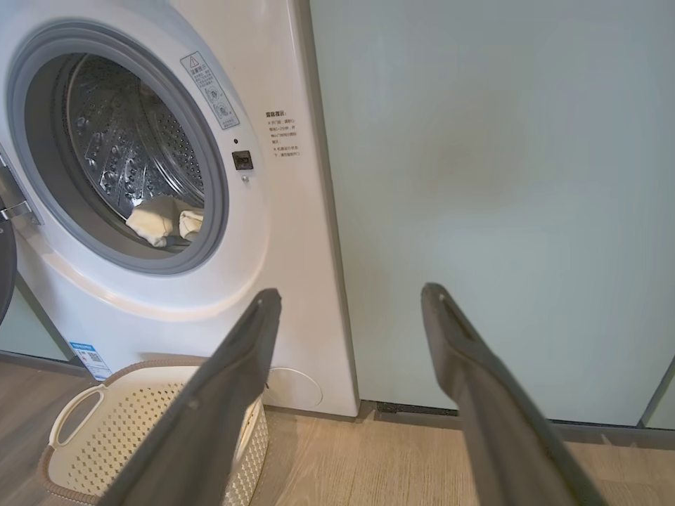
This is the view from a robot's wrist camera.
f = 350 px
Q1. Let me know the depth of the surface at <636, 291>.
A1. I'd say 370 millimeters.

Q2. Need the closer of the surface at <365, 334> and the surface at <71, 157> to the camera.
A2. The surface at <365, 334> is closer.

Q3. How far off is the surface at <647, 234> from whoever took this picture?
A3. About 340 millimeters from the camera.

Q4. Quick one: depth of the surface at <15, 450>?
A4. Depth: 680 millimeters.

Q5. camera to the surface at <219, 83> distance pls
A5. Estimated at 394 millimeters.

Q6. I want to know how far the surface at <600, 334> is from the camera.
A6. 407 millimeters or so.

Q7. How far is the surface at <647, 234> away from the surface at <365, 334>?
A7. Best guess: 354 millimeters.

